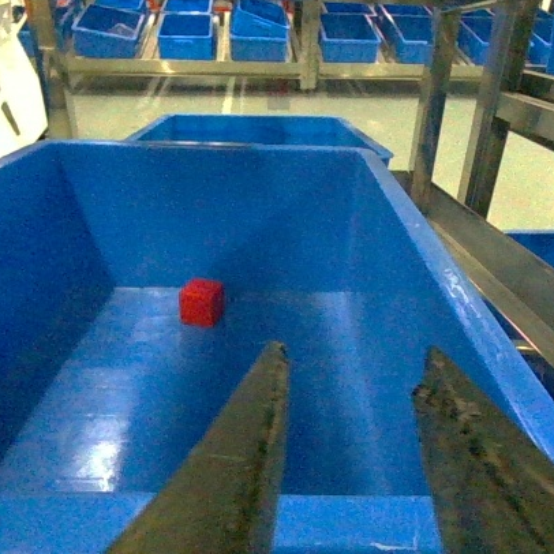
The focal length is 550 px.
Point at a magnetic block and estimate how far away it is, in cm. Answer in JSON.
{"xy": [199, 300], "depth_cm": 54.5}
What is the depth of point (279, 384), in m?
0.09
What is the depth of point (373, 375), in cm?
44.1
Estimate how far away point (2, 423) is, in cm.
41.7
